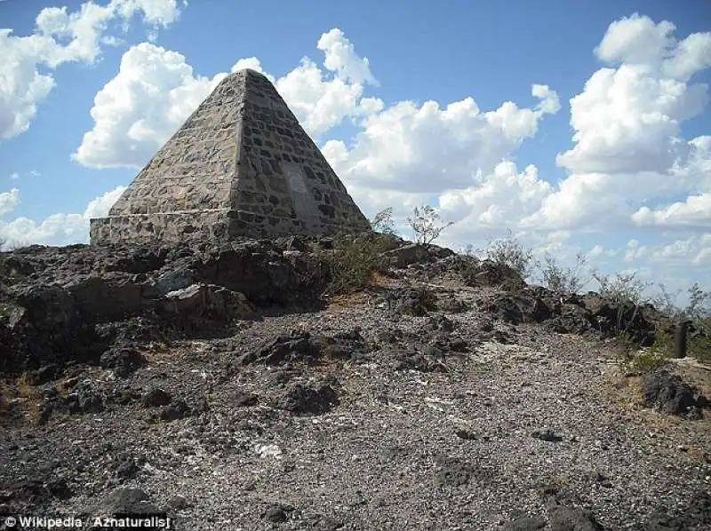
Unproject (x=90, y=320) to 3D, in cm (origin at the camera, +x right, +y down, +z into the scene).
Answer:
(-256, 54, 635)

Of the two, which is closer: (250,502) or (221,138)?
(250,502)

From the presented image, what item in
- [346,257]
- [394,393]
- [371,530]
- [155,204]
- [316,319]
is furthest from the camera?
[155,204]

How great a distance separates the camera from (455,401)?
5266 mm

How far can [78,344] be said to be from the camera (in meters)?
6.05

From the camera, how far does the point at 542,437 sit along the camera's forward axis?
15.3ft

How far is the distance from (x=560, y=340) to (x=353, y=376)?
9.22 ft

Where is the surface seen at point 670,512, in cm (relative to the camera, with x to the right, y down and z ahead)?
(182, 143, 380)

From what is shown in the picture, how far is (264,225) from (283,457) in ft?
21.3

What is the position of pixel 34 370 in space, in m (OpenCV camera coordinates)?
(-2.72, 0.89, 5.58)

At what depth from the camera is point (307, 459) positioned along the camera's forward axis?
4254 mm

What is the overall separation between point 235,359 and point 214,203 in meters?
4.80

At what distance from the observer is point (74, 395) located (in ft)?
16.7

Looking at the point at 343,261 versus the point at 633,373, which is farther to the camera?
the point at 343,261

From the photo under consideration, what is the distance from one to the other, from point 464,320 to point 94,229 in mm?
7182

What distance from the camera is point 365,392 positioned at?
5.35 metres

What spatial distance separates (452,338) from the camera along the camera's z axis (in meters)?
6.79

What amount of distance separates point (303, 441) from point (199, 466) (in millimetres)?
723

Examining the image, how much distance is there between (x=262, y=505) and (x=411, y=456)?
1067 millimetres

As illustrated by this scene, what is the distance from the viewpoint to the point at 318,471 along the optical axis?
13.4 feet

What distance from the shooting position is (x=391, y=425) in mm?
4738

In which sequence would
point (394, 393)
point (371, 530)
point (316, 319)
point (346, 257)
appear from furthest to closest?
point (346, 257) > point (316, 319) > point (394, 393) > point (371, 530)

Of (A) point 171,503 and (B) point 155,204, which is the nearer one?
(A) point 171,503
